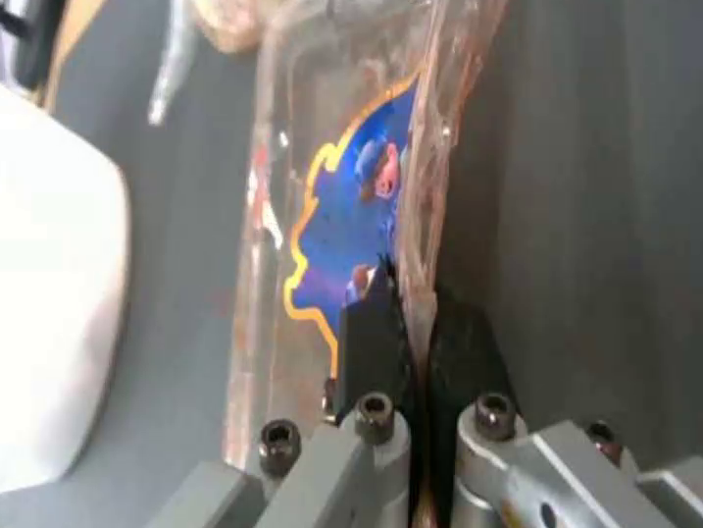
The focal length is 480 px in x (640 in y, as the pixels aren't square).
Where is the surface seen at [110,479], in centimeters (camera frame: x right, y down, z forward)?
(-14.7, 9.9, 29.0)

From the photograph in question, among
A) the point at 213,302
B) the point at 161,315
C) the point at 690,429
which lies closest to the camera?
the point at 690,429

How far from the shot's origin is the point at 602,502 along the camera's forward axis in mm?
67

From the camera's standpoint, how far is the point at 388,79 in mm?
156

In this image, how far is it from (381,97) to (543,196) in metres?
0.06

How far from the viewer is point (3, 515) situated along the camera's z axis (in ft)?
1.35

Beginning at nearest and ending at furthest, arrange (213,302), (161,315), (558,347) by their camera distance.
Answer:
1. (558,347)
2. (213,302)
3. (161,315)

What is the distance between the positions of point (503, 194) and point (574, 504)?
8.5 centimetres

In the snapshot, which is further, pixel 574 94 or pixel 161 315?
pixel 161 315

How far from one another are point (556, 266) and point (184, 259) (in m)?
0.21

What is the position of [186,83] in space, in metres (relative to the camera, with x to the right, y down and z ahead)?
(-0.105, -0.086, 0.313)

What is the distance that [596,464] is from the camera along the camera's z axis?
0.07 m

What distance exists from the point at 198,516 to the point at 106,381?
27.4 cm

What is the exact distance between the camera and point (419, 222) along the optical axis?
0.422 feet

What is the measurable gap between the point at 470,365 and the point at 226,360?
148 mm

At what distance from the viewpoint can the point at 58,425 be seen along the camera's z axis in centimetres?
29.4

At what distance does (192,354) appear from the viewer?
250 millimetres

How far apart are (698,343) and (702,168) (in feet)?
0.10

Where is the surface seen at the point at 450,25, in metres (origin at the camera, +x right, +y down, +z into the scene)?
(0.028, -0.050, 0.135)

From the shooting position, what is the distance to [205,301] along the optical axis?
0.818 feet

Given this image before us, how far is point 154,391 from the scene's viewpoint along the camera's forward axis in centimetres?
27.0

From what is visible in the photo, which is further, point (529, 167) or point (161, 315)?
point (161, 315)

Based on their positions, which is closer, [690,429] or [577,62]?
[690,429]
